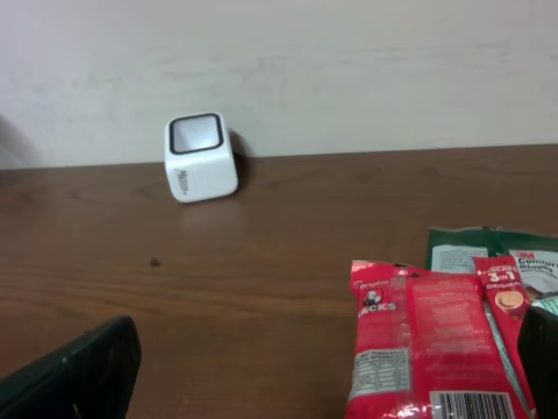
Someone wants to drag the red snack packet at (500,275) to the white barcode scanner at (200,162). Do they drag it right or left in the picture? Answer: Left.
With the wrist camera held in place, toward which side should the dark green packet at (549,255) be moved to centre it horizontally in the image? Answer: Left.
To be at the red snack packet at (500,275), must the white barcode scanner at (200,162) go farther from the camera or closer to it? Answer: Closer.
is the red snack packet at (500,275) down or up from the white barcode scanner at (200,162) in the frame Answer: Down.
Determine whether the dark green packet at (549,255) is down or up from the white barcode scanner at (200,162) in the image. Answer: Down.
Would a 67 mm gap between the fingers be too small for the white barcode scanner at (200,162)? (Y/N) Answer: Y.
